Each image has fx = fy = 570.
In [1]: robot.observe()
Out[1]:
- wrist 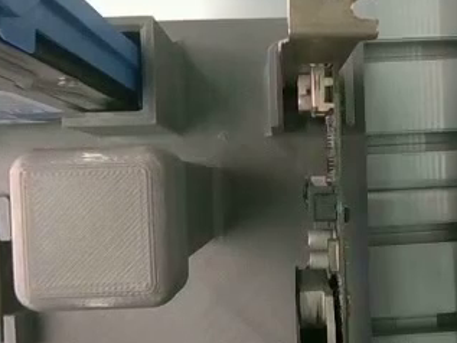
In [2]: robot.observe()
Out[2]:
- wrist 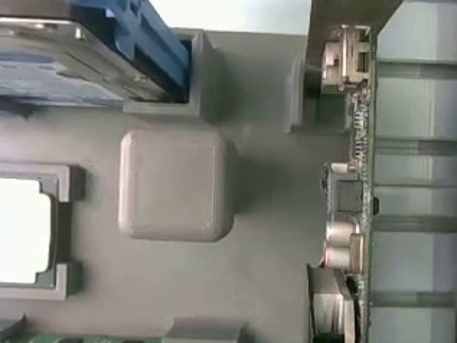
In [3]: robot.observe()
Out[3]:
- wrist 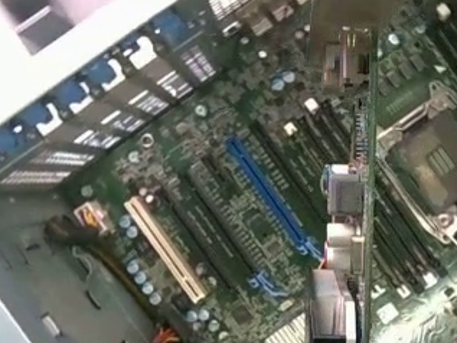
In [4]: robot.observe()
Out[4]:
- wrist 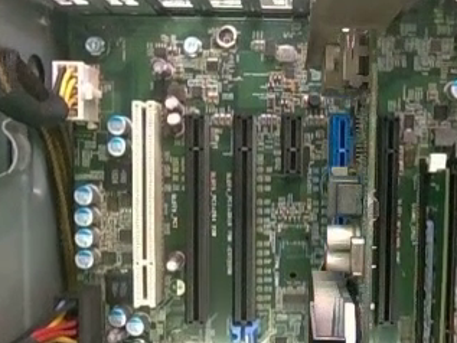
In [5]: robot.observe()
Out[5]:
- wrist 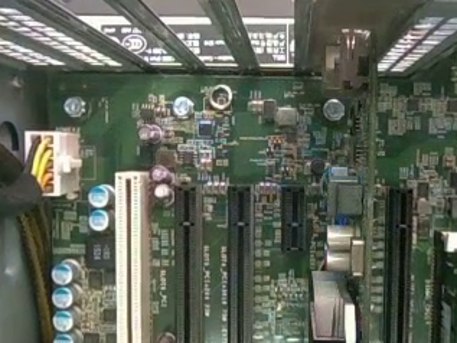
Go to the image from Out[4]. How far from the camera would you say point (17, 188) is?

22.6 centimeters

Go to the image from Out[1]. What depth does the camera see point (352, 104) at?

22.0 centimeters

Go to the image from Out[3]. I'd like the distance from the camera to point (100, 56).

27.2 centimeters

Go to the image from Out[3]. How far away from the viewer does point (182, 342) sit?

39.1 centimeters

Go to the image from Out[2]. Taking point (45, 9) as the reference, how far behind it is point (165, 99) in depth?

10.9 centimeters

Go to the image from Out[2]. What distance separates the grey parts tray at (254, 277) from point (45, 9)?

18.1 centimeters

